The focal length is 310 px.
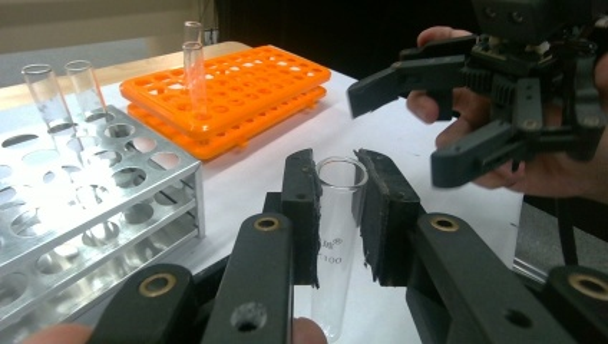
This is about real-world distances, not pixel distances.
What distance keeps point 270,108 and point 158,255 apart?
0.20m

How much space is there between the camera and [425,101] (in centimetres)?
23.6

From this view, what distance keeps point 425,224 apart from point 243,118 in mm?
270

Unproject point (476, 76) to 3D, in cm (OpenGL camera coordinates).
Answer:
(11.0, 6.1, -19.7)

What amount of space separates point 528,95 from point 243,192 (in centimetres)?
22.4

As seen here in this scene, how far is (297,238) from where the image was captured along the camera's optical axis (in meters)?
0.08

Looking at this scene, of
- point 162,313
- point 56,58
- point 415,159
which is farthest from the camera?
point 56,58

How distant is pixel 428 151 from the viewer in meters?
0.40

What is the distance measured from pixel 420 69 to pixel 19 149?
259mm

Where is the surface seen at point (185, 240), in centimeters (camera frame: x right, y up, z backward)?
(-8.7, -5.0, -22.8)

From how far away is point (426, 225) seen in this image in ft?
0.23

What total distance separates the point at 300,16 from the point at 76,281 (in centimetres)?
130.4

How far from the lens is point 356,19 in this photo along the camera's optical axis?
1112mm

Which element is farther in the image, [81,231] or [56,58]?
[56,58]

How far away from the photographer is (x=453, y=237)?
0.221 feet

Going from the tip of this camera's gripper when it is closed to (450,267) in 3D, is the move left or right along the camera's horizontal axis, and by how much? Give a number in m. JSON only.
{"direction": "right", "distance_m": 0.018}

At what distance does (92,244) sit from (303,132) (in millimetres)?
265

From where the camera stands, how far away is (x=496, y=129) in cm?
14.5

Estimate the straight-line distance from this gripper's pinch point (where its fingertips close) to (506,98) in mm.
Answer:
129

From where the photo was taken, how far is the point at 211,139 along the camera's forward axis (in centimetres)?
31.0

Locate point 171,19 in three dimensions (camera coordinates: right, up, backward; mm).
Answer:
(-686, 792, -1602)

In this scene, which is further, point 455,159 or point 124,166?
point 124,166

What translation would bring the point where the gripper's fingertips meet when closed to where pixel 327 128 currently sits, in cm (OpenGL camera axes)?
(2.1, 5.9, -29.6)

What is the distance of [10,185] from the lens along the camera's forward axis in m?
0.16

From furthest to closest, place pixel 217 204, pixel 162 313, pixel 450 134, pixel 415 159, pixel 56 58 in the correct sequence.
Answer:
pixel 56 58 → pixel 415 159 → pixel 217 204 → pixel 450 134 → pixel 162 313

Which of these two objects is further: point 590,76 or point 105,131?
point 105,131

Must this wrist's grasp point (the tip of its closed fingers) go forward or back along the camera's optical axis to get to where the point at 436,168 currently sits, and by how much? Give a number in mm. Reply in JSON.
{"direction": "forward", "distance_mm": 31}
